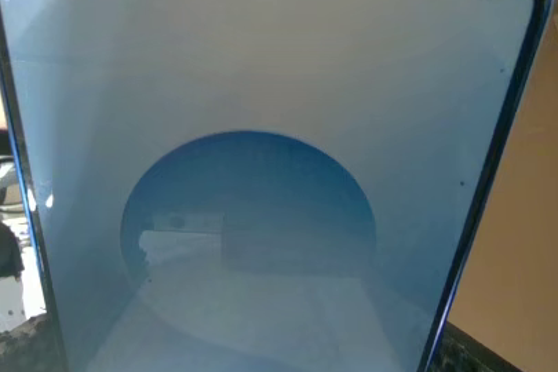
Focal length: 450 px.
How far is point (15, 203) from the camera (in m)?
0.54
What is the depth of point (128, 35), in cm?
6.3
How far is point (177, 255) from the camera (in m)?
0.08
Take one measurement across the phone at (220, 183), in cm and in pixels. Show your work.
True size ~ 7.6 cm
Edge pixels: (22, 183), (491, 183)
Size in pixels = 491 - 22 = 469 px
